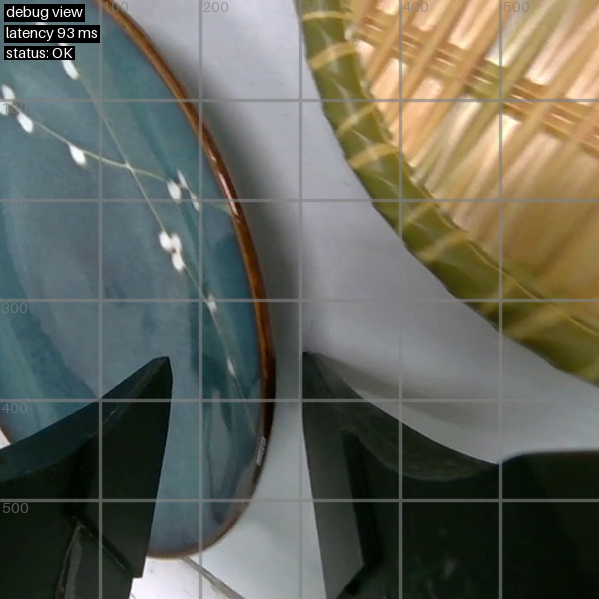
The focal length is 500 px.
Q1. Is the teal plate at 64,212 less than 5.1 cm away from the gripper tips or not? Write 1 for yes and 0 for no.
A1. 0

